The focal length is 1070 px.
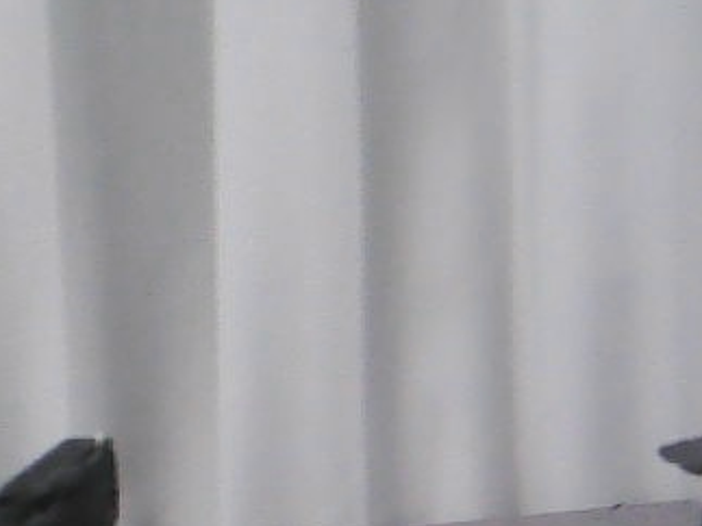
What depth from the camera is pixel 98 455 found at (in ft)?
0.365

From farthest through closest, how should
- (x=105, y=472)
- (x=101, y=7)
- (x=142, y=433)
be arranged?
(x=142, y=433) → (x=101, y=7) → (x=105, y=472)

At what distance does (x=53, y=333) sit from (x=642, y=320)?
13.89 inches

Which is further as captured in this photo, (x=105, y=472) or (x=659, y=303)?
(x=659, y=303)

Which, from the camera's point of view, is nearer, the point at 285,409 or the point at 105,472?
the point at 105,472

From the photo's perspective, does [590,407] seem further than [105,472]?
Yes

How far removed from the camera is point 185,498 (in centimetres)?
68.1

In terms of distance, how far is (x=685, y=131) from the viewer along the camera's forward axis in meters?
0.617

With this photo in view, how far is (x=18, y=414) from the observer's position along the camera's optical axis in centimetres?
66.1

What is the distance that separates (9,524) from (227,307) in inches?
21.97

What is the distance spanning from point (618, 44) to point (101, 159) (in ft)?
1.013

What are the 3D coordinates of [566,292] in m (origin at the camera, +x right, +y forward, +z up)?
(0.131, 0.643, -0.018)

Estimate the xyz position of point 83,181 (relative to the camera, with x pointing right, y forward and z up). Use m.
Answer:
(-0.155, 0.633, 0.047)

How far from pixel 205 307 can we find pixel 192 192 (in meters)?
0.071

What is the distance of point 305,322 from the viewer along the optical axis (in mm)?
647

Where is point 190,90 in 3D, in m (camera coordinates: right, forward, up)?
(-0.095, 0.643, 0.103)

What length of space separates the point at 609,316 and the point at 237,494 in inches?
9.98

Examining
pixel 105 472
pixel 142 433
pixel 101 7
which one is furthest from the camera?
pixel 142 433

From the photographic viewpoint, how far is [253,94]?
626mm

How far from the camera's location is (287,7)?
2.017ft

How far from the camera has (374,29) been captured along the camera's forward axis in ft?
2.030

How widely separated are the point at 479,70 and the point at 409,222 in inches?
3.96

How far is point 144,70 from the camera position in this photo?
0.640 metres
